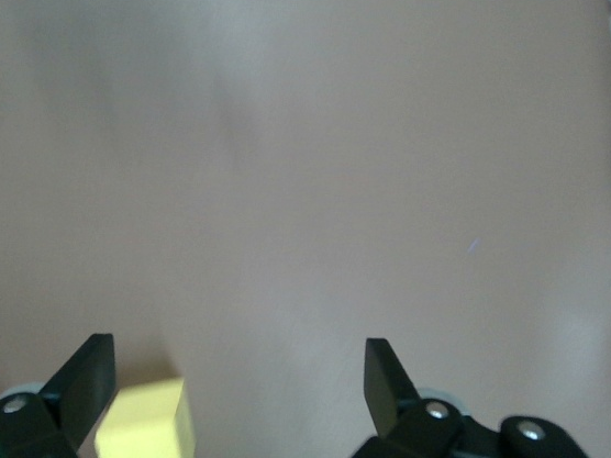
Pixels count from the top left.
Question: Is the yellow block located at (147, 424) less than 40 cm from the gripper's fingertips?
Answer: yes

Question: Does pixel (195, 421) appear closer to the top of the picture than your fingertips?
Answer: no

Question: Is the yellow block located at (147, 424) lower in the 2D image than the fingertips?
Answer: yes

